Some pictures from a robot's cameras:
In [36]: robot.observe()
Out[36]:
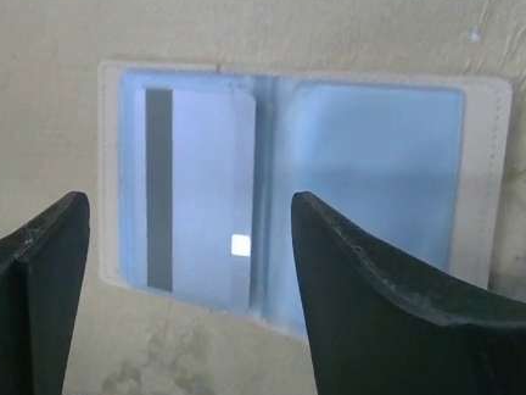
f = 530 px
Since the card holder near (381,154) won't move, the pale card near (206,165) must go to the right in the image to meet it.
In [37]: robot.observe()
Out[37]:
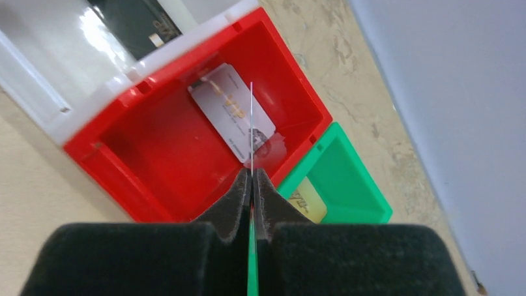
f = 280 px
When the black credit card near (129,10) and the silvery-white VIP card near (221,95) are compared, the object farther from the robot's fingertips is the black credit card.
